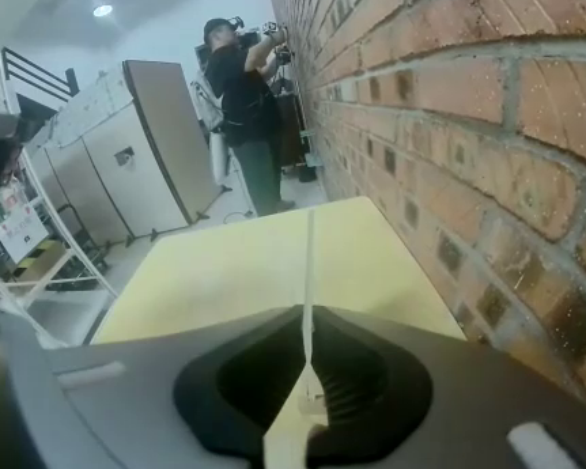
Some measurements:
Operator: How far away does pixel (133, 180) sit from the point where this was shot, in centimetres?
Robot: 187.2 centimetres
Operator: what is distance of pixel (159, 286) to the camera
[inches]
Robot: 15.9 inches
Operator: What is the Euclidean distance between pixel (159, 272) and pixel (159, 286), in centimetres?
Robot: 5.0 centimetres
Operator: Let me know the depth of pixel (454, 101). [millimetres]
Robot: 127 millimetres
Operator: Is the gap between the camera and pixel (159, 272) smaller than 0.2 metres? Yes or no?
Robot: no
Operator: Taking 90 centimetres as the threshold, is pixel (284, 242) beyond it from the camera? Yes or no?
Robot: no
